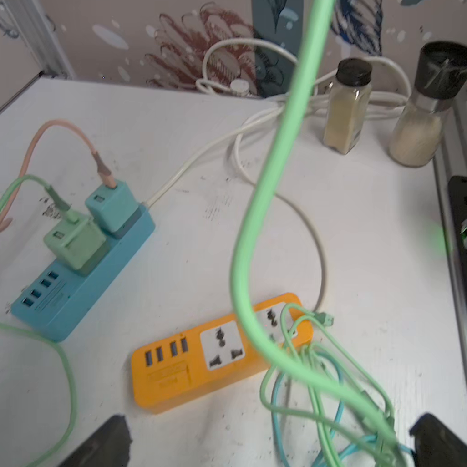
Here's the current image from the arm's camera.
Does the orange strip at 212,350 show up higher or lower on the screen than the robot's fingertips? higher
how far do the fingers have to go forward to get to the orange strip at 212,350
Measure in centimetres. about 14.2 cm
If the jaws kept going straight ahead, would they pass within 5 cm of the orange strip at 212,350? nope
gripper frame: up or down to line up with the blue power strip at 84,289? down
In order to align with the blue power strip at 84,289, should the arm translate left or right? left
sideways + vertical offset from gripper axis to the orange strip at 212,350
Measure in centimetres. left: 5.0 cm; down: 10.4 cm
